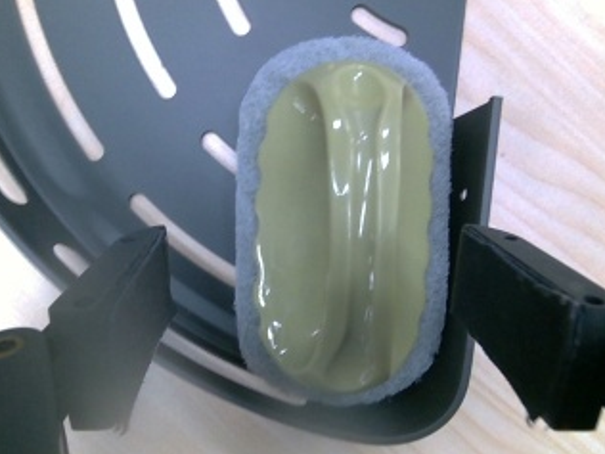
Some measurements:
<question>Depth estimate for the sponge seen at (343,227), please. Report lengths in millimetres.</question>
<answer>129 mm.</answer>
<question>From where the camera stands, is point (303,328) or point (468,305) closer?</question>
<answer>Point (468,305).</answer>
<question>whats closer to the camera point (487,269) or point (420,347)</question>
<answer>Point (487,269).</answer>
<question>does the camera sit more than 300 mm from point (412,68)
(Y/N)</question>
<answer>N.</answer>
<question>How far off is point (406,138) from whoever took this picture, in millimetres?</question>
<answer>141 mm.</answer>
